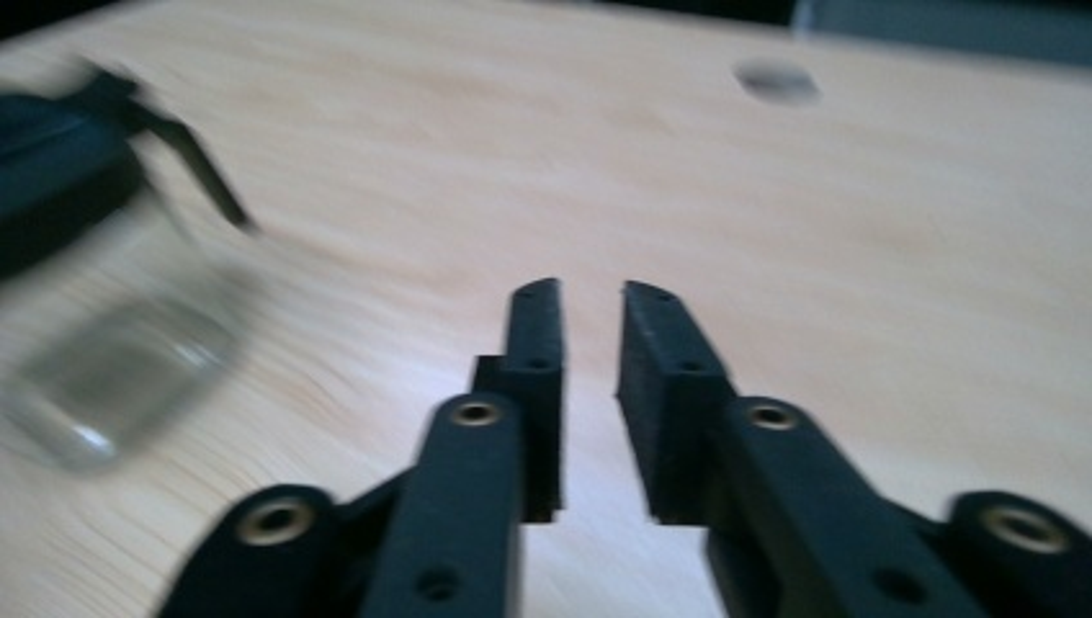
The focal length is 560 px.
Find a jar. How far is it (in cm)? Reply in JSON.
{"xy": [119, 323], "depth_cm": 22.6}
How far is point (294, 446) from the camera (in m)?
0.186
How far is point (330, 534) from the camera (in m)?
0.061
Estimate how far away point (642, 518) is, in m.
0.167
